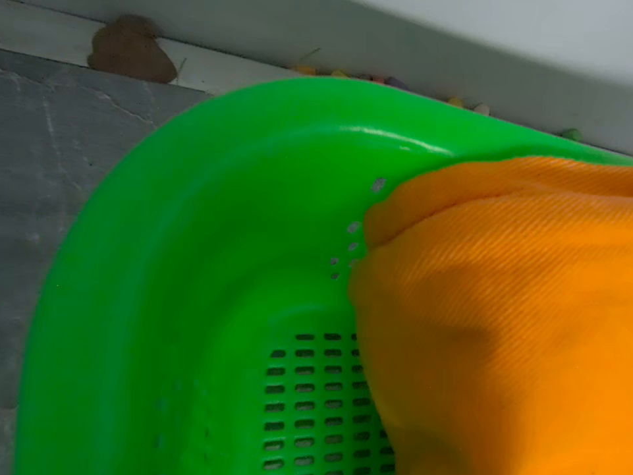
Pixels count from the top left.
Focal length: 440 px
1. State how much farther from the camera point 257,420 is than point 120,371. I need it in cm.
7.0 cm
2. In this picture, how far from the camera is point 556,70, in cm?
24.0 cm
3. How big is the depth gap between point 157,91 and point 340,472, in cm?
3.8 cm
